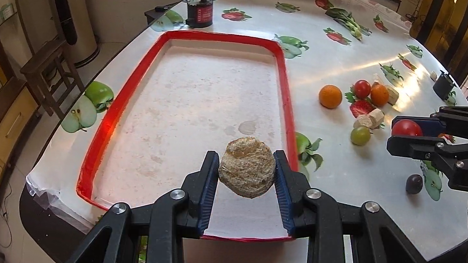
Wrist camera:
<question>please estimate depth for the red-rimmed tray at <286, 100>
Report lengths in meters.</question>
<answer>Roughly 0.246 m from the viewpoint.</answer>
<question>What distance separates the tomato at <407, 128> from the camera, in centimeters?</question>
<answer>It's 13.1 cm away.</answer>
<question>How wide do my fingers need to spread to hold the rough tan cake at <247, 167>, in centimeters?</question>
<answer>About 3.2 cm.</answer>
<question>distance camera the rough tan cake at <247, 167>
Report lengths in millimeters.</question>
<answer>Approximately 104 mm.</answer>
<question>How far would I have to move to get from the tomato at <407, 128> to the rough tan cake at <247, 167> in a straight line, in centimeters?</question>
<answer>~14.4 cm</answer>
